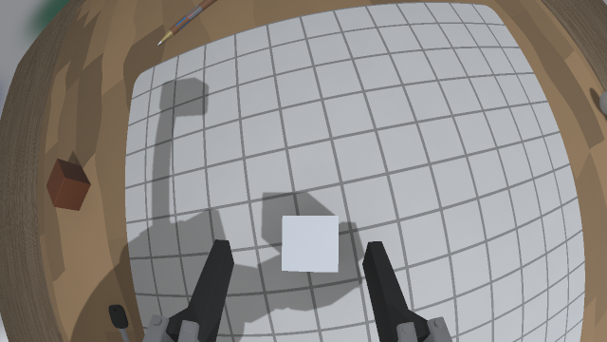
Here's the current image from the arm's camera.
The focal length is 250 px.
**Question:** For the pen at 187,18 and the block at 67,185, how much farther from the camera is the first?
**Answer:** 47mm.

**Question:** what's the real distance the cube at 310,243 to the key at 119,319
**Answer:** 196mm.

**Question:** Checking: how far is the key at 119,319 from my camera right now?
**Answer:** 151mm.

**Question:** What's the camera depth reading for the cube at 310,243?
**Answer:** 123mm.

